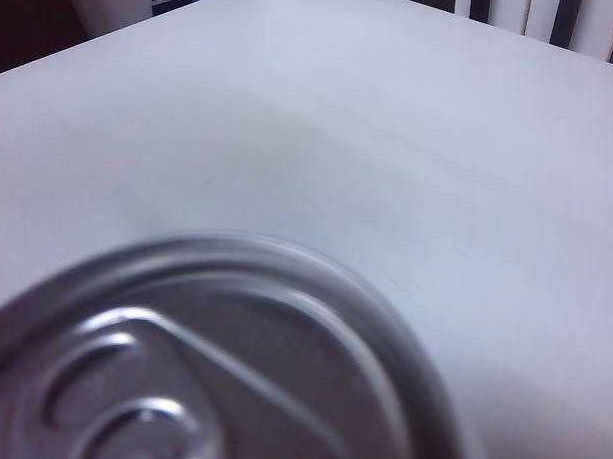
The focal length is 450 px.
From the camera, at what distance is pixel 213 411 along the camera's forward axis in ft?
0.525

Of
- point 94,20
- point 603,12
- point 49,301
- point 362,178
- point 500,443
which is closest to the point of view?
point 500,443

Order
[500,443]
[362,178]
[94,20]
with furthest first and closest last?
[94,20] → [362,178] → [500,443]

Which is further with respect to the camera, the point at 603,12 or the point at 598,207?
the point at 603,12

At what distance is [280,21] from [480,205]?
275 mm

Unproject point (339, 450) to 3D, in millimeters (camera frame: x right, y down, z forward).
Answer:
(10, 71, 147)

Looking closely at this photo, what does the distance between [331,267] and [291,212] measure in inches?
1.76

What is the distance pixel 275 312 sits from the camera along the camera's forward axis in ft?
0.613

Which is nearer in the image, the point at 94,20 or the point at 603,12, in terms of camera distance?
the point at 603,12

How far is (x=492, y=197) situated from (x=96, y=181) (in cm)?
22.1

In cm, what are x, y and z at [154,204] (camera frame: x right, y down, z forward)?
(-8.3, -1.4, 25.1)

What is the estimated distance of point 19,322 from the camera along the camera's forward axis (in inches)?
7.74

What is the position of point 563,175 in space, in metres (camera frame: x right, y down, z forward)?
(0.127, -0.027, 0.223)

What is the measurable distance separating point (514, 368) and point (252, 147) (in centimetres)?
18.6

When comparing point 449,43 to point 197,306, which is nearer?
point 197,306

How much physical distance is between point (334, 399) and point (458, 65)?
248 millimetres

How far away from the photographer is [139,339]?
0.184 m

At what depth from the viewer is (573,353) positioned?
161 mm

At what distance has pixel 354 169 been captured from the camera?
249 mm

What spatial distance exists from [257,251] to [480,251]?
0.100 meters

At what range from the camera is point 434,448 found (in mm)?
146

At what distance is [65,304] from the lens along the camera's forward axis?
0.201 m

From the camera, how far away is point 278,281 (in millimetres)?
199
